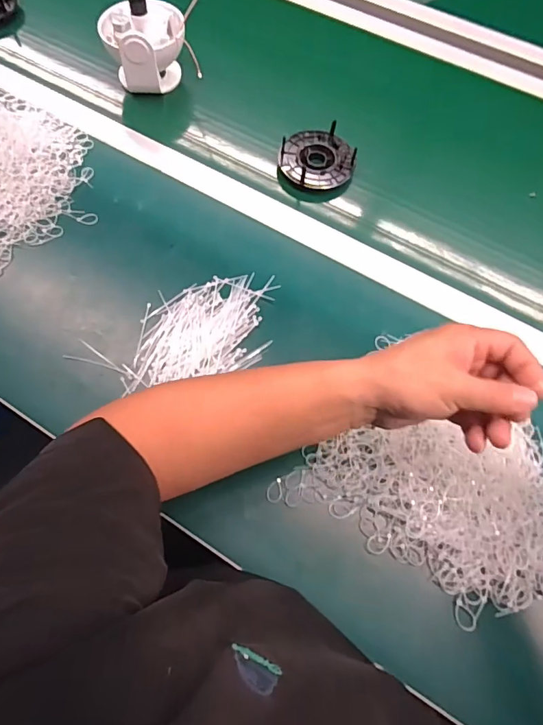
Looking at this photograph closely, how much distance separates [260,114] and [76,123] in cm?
29.7

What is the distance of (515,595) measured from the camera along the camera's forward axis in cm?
42.3

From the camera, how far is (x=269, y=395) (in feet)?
1.143

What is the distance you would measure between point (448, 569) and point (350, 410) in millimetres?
196

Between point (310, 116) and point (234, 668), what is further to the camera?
point (310, 116)

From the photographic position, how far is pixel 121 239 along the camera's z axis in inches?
21.19

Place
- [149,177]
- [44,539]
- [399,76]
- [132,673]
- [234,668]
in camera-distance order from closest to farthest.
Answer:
[132,673], [44,539], [234,668], [149,177], [399,76]

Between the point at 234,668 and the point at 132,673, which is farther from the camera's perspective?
the point at 234,668

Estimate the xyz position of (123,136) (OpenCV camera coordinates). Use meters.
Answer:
(-0.213, -0.326, 0.619)

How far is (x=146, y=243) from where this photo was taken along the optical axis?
53.7 cm

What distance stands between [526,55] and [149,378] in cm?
75.2

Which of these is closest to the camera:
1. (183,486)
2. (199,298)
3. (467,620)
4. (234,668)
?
(234,668)

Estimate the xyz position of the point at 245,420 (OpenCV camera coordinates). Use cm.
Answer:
(-2.0, 4.4, 35.1)

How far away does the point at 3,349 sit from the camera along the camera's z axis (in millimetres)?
479

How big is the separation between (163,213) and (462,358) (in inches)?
15.45

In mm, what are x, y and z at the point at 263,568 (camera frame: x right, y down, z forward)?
(-8, 185, 421)

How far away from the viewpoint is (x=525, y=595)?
16.71 inches

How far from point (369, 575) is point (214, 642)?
0.219m

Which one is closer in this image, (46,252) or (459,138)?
(46,252)

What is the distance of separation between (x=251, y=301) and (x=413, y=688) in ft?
1.261

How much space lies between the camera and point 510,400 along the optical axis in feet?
1.066

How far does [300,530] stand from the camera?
1.435 feet

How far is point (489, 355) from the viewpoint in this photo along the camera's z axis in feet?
1.129
